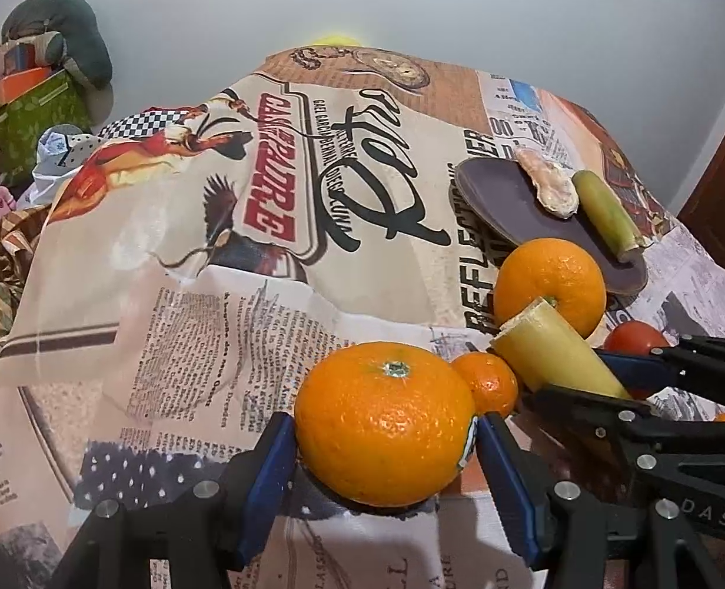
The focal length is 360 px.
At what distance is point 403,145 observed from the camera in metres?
0.336

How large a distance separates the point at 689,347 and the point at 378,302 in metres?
0.182

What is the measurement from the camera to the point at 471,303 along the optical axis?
214mm

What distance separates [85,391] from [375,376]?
0.596ft

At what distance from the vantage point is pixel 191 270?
0.700ft

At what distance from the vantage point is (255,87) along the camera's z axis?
0.359 meters

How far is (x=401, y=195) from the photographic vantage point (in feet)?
0.893

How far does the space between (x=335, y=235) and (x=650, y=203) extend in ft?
1.548

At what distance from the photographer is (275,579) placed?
104 millimetres

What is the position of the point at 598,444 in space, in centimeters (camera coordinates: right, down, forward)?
(10.4, 6.4, 12.4)

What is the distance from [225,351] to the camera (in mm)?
170

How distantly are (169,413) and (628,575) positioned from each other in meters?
0.189

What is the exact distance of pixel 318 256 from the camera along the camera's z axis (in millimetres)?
229

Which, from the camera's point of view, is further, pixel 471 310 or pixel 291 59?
pixel 291 59

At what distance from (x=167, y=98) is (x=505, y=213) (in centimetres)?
139.3

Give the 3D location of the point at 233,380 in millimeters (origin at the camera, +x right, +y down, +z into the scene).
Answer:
(-60, 39, 157)

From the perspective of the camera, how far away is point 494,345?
159 millimetres

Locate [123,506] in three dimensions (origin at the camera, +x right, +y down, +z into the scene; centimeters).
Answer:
(-5.9, 4.9, 6.2)

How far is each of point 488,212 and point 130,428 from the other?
0.282m

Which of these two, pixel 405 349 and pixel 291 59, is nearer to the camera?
pixel 405 349

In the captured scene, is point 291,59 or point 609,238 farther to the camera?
point 291,59

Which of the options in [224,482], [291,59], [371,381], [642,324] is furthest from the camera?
[291,59]

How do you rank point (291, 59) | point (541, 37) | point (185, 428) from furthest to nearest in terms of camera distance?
1. point (541, 37)
2. point (291, 59)
3. point (185, 428)
